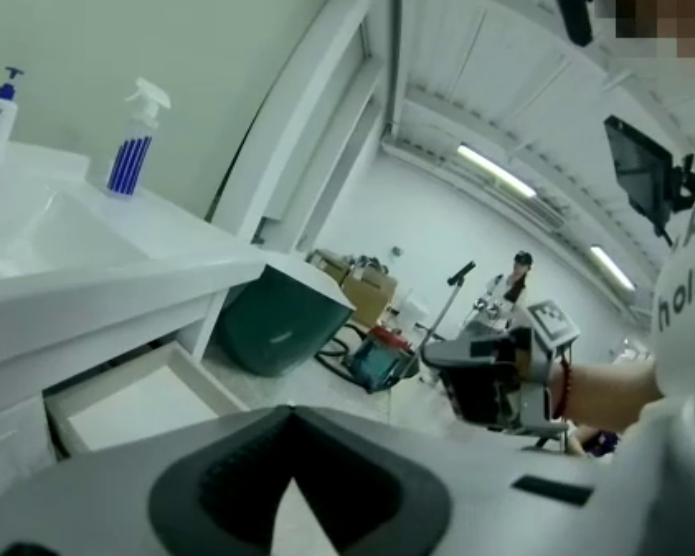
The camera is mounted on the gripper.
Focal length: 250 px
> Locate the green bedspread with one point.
Not in view.
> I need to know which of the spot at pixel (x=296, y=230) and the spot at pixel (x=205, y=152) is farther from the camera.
spot at pixel (x=296, y=230)
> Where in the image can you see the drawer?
(x=136, y=403)
